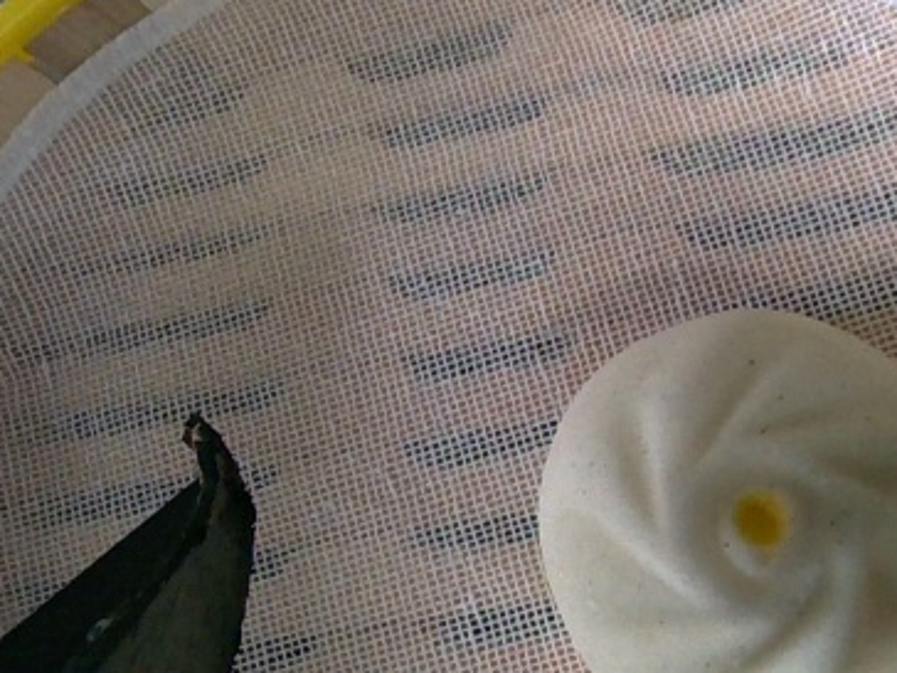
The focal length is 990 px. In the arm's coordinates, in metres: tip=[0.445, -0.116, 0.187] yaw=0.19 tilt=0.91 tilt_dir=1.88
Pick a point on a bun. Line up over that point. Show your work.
Bun: pixel (762, 533)
Spot straight below the gripper: (643, 507)
Error right in the image ≈ 0.014 m
Error up in the image ≈ -0.004 m
Image right, in the arm's axes = (cos(yaw), sin(yaw)) = (cos(0.19), sin(0.19)) = (0.982, 0.189)
Image up, in the arm's axes = (-sin(yaw), cos(yaw)) = (-0.189, 0.982)
Move = error right × image right + error up × image up = 0.014 × (0.982, 0.189) + (-0.004) × (-0.189, 0.982) = (0.015, -0.001) m
Goal = tip + move = (0.445, -0.116) + (0.015, -0.001) = (0.460, -0.117) m
Length of the move = √(0.015² + (-0.001)²) = 0.015 m
Lined up already (within 0.02 m)? 0.015 < 0.02, so yes
